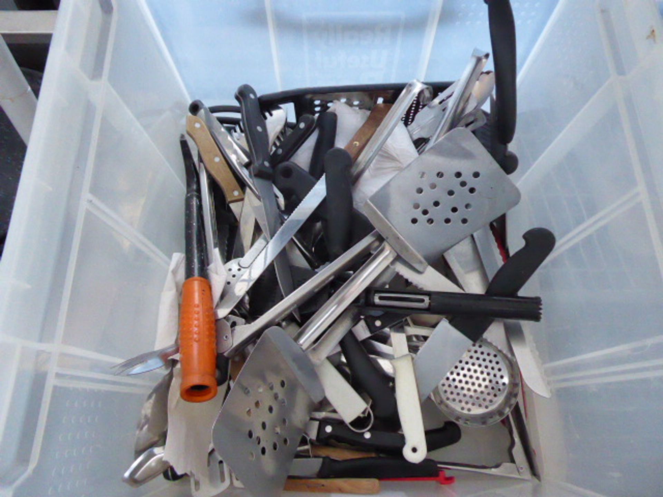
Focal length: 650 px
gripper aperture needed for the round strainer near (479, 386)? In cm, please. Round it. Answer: I'd say 8 centimeters.
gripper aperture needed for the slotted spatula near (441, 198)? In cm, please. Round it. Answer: I'd say 8 centimeters.
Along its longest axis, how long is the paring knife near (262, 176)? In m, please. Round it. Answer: Roughly 0.23 meters.
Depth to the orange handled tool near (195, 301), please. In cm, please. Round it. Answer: Close to 59 centimeters.
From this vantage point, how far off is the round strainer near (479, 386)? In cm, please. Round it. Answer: Maybe 64 centimeters.
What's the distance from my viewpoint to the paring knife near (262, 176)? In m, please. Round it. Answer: The depth is 0.68 meters.
